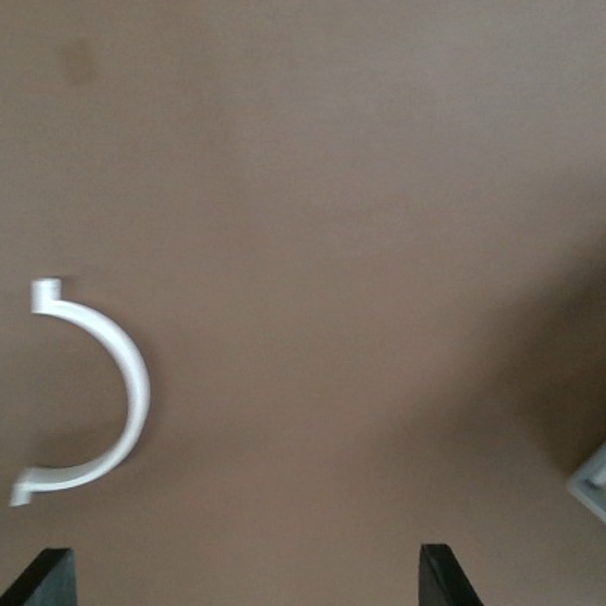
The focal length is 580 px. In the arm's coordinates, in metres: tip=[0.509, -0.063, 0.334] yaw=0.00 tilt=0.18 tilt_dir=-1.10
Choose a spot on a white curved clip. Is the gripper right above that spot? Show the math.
White curved clip: at (47, 290)
Where the gripper would land: (242, 316)
Error right in the picture ≈ -0.154 m
Error up in the picture ≈ 0.029 m
Picture right, in the arm's axes = (cos(yaw), sin(yaw)) = (cos(0.00), sin(0.00)) = (1.000, 0.000)
Picture up, in the arm's axes = (-sin(yaw), cos(yaw)) = (0.000, 1.000)
Move = error right × picture right + error up × picture up = -0.154 × (1.000, 0.000) + 0.029 × (0.000, 1.000) = (-0.154, 0.029) m
Goal = tip + move = (0.509, -0.063) + (-0.154, 0.029) = (0.355, -0.034) m
Length of the move = √((-0.154)² + 0.029²) = 0.157 m
Lined up (within 0.02 m)? 0.157 ≥ 0.02, so no
